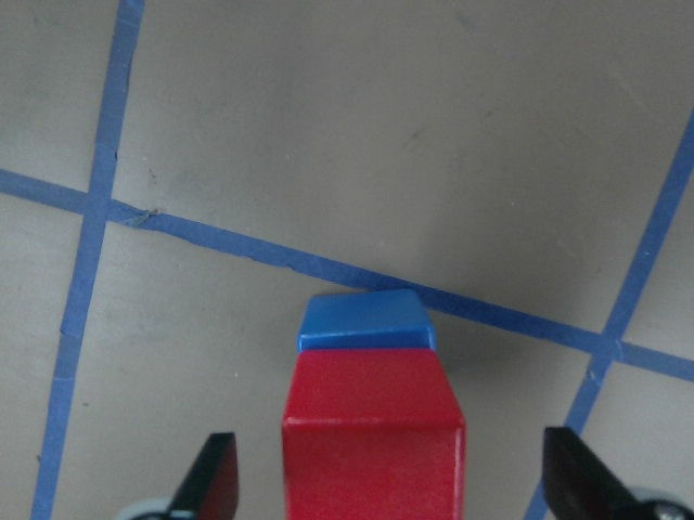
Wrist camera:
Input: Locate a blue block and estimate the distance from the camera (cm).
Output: (x=365, y=323), 18.7cm
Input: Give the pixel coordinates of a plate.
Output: no plate in this image
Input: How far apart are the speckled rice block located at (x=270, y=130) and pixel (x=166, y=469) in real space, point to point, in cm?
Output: not in the image
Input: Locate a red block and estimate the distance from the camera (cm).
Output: (x=374, y=432), 13.5cm
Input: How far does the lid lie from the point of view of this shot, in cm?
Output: no lid in view
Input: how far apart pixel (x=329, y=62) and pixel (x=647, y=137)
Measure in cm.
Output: 13.8
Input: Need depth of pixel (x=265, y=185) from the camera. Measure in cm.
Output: 21.7
